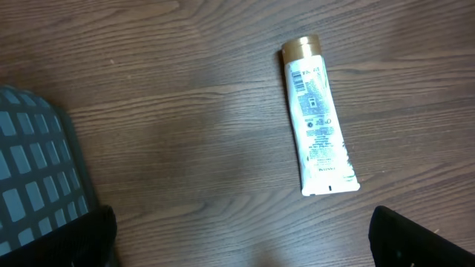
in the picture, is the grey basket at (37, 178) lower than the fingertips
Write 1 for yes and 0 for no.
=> 0
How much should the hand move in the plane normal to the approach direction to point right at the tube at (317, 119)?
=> 10.0 cm to the right and 4.5 cm down
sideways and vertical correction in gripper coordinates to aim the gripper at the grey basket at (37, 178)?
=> 18.7 cm to the left and 6.3 cm down
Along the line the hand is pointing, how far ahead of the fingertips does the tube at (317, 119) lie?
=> Roughly 21.2 cm
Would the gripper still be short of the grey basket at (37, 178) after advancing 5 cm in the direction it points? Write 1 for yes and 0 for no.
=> 1
